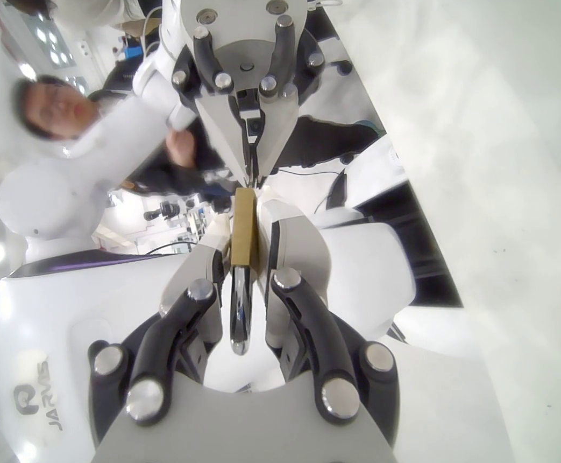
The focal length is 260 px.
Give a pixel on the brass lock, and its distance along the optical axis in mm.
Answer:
(244, 220), 110 mm

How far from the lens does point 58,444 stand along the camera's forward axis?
22.8 centimetres

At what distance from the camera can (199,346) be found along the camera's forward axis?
7.9cm

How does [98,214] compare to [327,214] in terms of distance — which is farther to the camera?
[327,214]

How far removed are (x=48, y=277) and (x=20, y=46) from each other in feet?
17.947

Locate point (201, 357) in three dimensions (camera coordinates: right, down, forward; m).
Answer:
(-0.025, 0.041, 0.082)

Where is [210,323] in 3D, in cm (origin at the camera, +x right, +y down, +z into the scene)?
(-2.2, 3.0, 8.2)

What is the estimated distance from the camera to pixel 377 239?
1.411 feet

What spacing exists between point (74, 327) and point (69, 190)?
0.198m

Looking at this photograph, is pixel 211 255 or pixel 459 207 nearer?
pixel 211 255

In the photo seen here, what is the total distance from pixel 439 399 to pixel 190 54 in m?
1.637

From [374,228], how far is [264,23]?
36.0 centimetres

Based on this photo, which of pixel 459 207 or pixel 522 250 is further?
pixel 459 207

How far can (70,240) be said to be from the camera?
33.9 cm

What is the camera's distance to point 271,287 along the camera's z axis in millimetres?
88

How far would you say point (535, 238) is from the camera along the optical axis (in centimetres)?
22.7

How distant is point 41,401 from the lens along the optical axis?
22.5 cm

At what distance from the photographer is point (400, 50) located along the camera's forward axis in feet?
0.946
